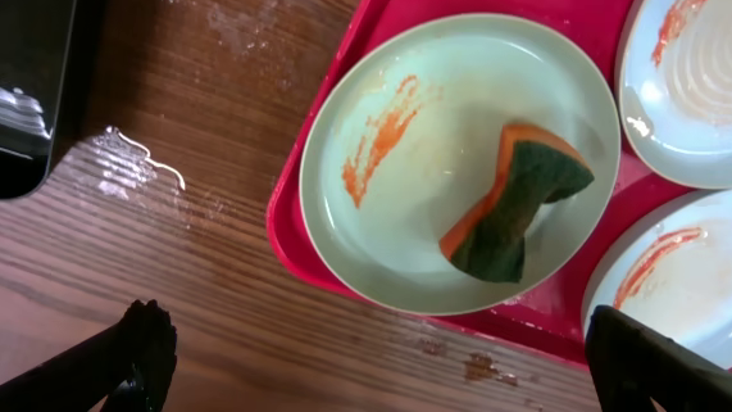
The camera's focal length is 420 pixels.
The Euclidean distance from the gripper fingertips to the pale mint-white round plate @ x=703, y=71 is 255 millimetres.
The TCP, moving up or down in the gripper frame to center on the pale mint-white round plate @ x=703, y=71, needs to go 25 millimetres up.
